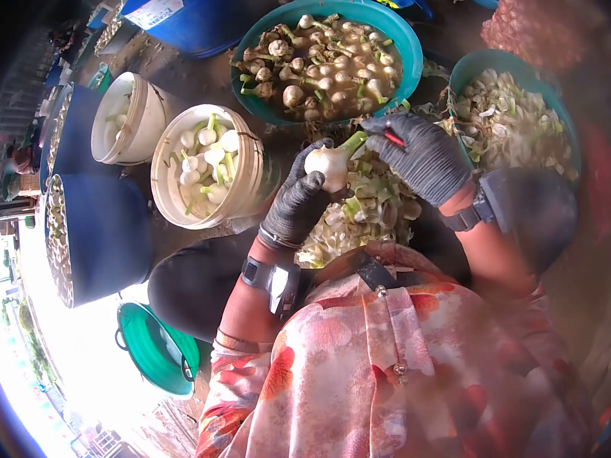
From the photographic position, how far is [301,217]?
1.017 feet

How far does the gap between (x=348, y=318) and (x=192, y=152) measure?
567 millimetres

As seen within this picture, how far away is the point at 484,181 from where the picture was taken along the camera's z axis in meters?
0.188

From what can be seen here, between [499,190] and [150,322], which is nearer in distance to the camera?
[499,190]

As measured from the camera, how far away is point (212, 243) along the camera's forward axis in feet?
1.399

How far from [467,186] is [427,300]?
5.45 inches

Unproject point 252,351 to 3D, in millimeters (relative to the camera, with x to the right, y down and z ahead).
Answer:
(-78, 169, 291)

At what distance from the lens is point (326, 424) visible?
0.424ft

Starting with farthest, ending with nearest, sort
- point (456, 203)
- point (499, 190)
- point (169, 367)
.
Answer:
point (169, 367), point (456, 203), point (499, 190)

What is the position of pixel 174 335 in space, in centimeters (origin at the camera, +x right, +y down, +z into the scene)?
(-54.5, 43.0, 78.1)

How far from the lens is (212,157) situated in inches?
20.57

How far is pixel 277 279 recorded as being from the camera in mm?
289

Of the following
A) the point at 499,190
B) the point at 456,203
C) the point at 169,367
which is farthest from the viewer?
the point at 169,367

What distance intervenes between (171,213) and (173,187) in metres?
0.094

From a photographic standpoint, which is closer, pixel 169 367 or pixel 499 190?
pixel 499 190

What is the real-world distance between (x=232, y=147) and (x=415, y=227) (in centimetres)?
52.0

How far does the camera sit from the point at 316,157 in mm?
283

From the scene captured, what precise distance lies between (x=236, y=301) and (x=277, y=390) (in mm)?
166

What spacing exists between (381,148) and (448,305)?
189mm

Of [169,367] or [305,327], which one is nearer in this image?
[305,327]

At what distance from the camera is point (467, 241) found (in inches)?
9.47

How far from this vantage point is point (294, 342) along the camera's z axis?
21.1cm

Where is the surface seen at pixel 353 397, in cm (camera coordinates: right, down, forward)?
(3.4, 13.0, 14.4)
